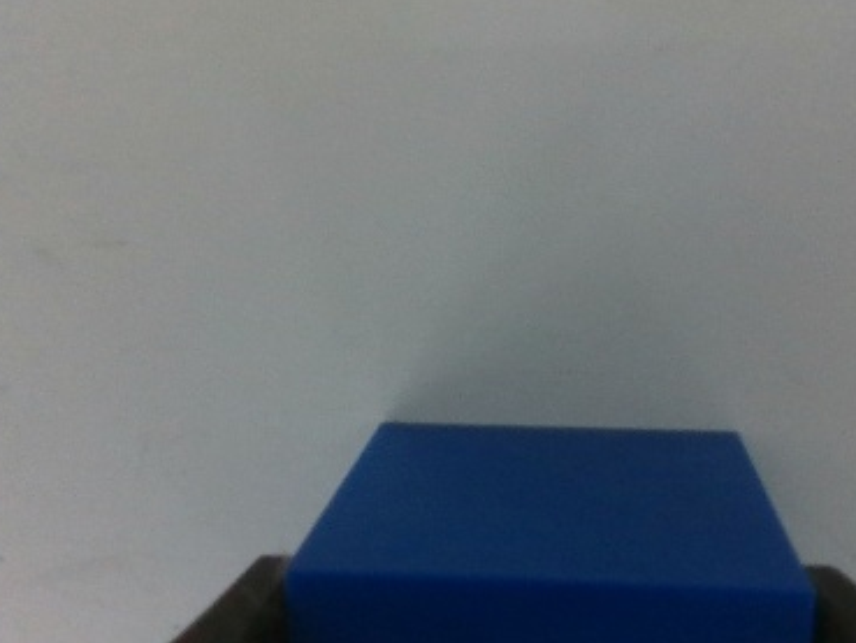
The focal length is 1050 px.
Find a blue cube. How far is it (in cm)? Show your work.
Pixel: (548, 597)
Endpoints: (286, 598), (813, 598)
Span in pixels = 813 - 286 = 527 px
True span ≈ 5.3 cm
Depth = focal length · true span / span in pixels = 1050 · 5.3 / 527 = 10.6 cm
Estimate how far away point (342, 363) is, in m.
0.157
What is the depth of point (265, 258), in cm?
15.6
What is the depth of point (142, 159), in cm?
15.5
